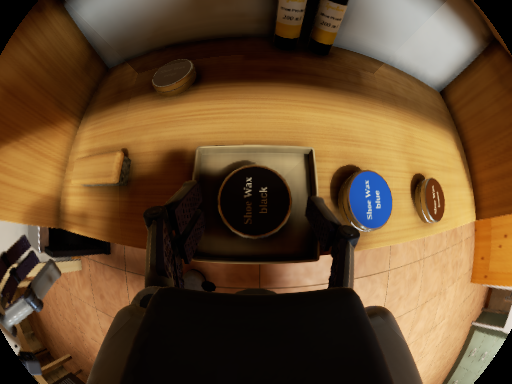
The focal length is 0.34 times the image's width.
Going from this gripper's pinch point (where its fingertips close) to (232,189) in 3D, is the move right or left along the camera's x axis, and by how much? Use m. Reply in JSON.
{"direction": "left", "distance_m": 0.021}

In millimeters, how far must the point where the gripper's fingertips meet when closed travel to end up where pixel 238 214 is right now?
33

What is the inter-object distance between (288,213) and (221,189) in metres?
0.07

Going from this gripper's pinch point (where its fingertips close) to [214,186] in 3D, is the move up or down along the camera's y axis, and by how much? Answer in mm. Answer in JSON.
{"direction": "up", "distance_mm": 22}

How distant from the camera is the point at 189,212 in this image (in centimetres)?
11.2

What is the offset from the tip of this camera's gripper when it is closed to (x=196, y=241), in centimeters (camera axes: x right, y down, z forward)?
(-4.4, 2.1, -0.9)

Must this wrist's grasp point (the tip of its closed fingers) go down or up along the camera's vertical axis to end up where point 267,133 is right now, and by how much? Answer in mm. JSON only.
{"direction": "up", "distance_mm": 89}

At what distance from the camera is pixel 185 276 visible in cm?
54.6

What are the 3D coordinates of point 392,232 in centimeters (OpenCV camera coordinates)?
(18.7, 5.5, 18.4)

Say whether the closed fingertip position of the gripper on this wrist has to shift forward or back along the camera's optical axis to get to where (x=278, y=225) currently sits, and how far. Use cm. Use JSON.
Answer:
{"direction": "forward", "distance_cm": 2.7}

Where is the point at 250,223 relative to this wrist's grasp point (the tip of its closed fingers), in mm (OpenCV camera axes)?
(-4, 13, 27)

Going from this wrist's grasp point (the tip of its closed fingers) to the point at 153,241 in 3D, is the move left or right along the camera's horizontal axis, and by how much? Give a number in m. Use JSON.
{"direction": "left", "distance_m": 0.043}

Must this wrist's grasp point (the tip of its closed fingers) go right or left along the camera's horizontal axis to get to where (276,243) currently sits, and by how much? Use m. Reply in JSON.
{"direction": "right", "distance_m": 0.023}

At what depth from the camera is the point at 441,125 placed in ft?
0.76

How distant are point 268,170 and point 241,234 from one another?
66 mm

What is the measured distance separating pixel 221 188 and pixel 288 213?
0.07 metres

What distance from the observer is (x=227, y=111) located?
215 millimetres

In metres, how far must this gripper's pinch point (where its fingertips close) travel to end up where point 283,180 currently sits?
0.05

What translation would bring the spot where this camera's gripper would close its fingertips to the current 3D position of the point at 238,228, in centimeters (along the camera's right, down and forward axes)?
(-1.5, 1.7, 2.6)

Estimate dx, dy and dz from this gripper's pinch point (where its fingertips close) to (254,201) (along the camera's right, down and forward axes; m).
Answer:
(0.000, -0.007, 0.031)
